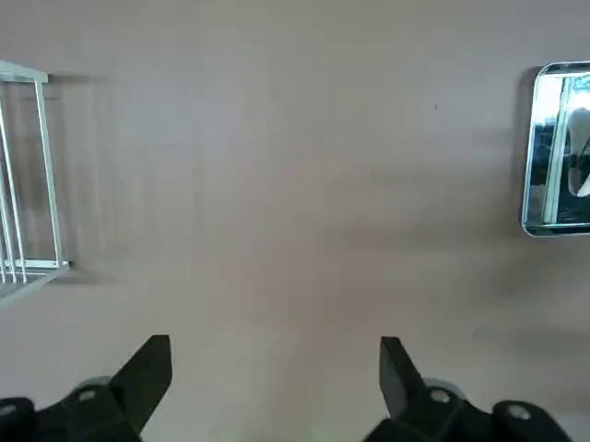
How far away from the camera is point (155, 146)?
562 mm

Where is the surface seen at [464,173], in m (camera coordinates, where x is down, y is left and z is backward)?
(-0.084, -0.269, -0.571)

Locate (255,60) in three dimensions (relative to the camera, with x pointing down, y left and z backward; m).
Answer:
(-0.249, 0.061, -0.535)

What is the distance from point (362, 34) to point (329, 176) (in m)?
0.215

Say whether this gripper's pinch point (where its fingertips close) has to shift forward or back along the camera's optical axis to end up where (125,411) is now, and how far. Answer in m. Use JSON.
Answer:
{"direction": "back", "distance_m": 0.050}

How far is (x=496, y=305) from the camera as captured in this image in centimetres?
62.0

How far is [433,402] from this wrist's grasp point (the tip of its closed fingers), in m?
0.077

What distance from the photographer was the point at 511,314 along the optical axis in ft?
2.047

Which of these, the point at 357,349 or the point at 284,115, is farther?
the point at 357,349

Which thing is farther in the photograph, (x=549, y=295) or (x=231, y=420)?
(x=231, y=420)

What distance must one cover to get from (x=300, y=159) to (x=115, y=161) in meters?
0.294

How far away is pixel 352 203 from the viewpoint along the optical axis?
58.2 cm

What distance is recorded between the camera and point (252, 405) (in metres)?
0.663

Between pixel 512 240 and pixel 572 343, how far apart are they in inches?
9.22

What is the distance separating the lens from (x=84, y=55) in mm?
533

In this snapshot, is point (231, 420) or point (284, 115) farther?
point (231, 420)

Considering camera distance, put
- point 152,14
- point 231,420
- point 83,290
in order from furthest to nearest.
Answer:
point 231,420
point 83,290
point 152,14

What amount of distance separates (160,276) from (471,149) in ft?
1.808

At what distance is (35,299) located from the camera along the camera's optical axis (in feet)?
2.026

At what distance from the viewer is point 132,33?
527 mm

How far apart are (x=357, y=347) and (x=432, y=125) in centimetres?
39.7

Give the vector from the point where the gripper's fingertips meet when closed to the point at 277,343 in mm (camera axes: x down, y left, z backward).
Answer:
(157, 27, -479)

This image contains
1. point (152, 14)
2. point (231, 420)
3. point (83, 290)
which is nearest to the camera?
point (152, 14)

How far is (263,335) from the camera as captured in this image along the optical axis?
63.2cm

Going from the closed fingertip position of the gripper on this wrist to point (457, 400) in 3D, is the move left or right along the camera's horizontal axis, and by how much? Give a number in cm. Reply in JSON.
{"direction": "right", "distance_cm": 5.2}

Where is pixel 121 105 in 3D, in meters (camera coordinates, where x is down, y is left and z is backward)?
(-0.187, 0.271, -0.548)

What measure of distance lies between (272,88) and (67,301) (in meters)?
0.503
